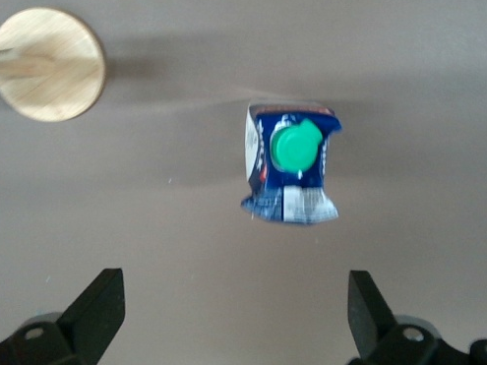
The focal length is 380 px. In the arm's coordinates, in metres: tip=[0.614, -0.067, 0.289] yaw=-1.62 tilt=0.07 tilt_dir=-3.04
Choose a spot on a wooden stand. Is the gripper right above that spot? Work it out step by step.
Wooden stand: at (48, 63)
Where the gripper would land: (249, 163)
Offset right in the picture ~ -0.213 m
Offset up in the picture ~ 0.120 m
Picture right, in the arm's axes = (cos(yaw), sin(yaw)) = (cos(-1.62), sin(-1.62)) = (-0.049, -0.999)
Picture up, in the arm's axes = (-sin(yaw), cos(yaw)) = (0.999, -0.049)
Move = offset right * picture right + offset up * picture up = -0.213 * (-0.049, -0.999) + 0.120 * (0.999, -0.049) = (0.130, 0.207) m
Goal = tip + move = (0.614, -0.067) + (0.130, 0.207) = (0.744, 0.140) m
Distance to move = sqrt(0.130**2 + 0.207**2) = 0.244 m
Lined up (within 0.02 m)? 0.244 >= 0.02, so no
